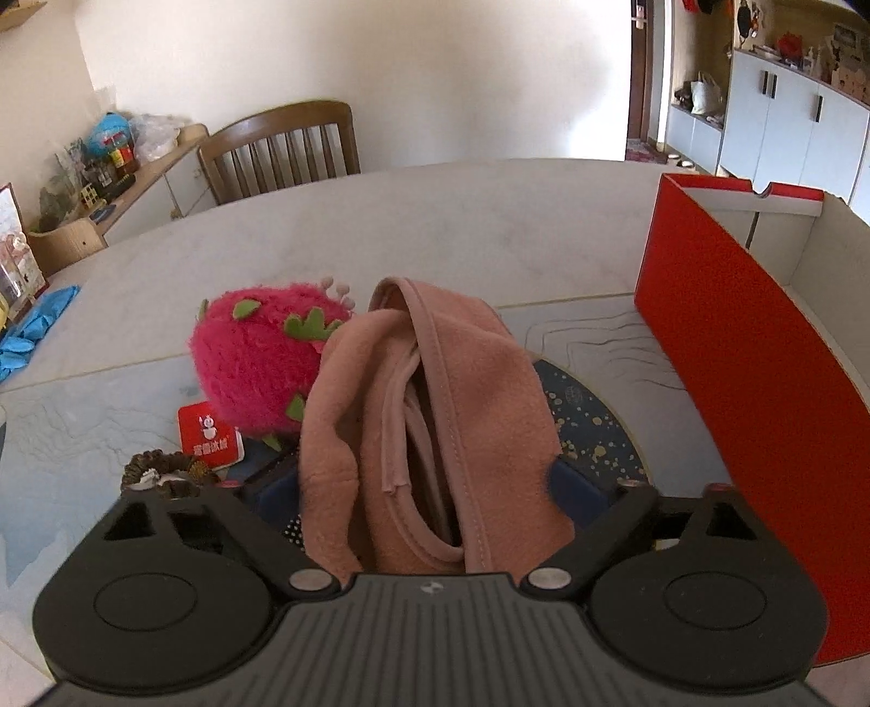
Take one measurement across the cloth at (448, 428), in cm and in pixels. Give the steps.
True span ≈ 11.0 cm
Endpoints: (302, 431), (553, 426)
Span in the image = √((553 - 302)² + (431 - 426)²) = 251 px
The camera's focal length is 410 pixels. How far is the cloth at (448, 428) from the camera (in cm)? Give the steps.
Depth = focal length · true span / span in the image = 410 · 11.0 / 251 = 18.0 cm
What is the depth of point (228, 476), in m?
0.245
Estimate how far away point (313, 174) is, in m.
1.140
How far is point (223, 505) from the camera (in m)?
0.090
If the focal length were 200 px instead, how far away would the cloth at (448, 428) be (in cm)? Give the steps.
Depth = focal length · true span / span in the image = 200 · 11.0 / 251 = 8.8 cm
